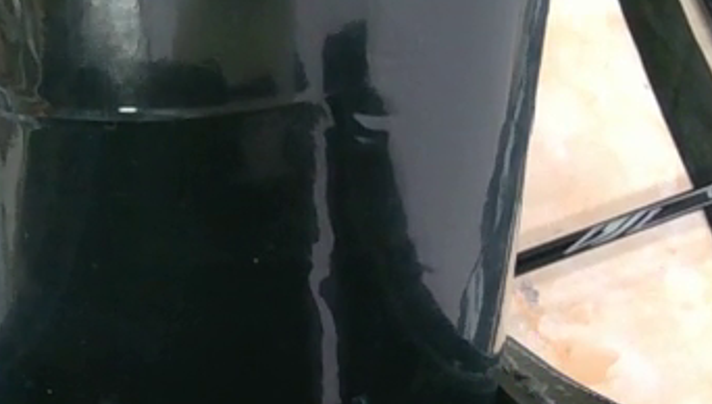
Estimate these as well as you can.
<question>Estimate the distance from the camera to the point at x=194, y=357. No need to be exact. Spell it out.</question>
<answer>Three inches.</answer>
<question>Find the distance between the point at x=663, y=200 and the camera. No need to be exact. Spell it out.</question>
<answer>Twelve inches.</answer>
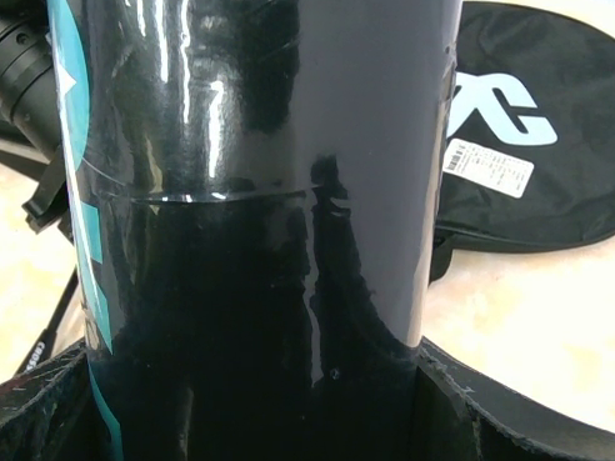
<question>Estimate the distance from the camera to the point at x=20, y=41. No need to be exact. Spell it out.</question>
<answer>Ten inches.</answer>
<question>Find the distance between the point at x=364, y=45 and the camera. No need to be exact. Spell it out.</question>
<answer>Three inches.</answer>
